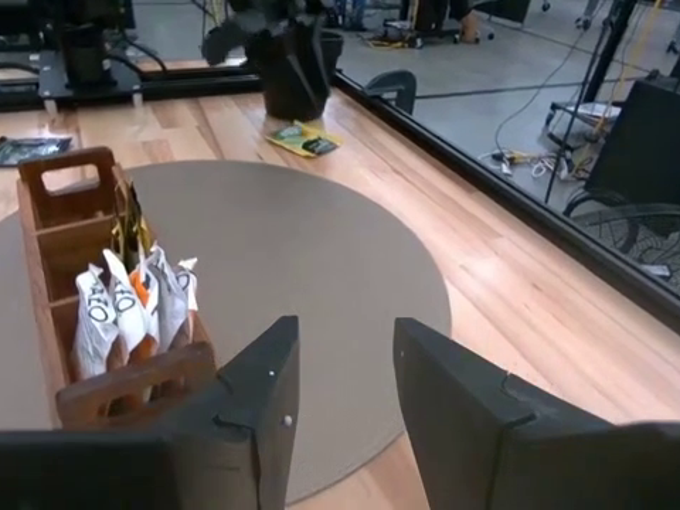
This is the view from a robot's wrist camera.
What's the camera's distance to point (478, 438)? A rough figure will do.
0.07 m
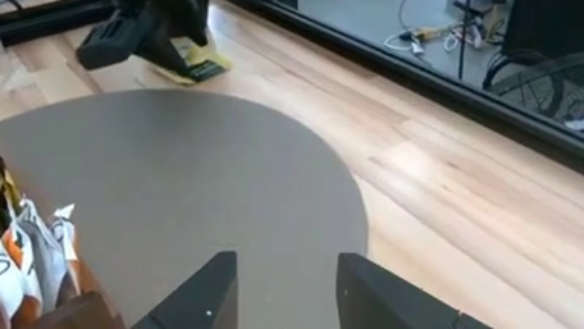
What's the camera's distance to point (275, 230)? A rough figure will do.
0.34 m
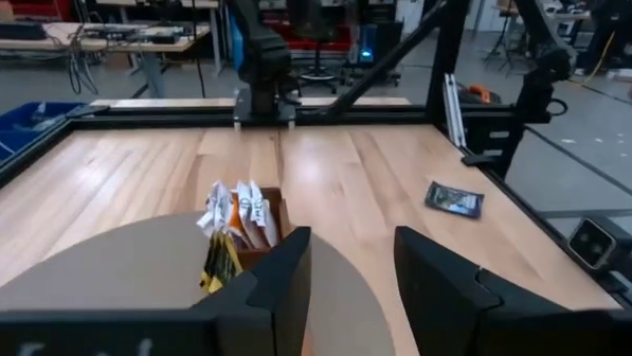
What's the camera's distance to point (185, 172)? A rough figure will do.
0.53 m
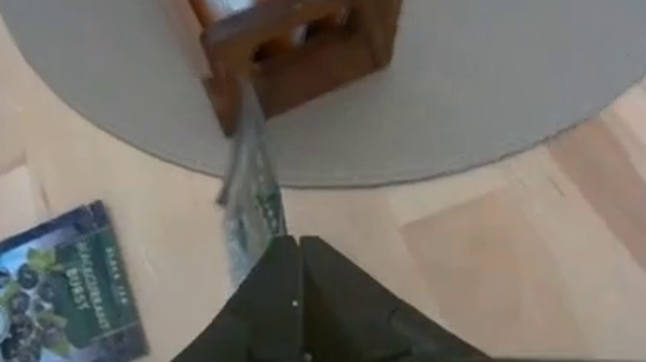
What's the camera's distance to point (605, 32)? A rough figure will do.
0.25 m
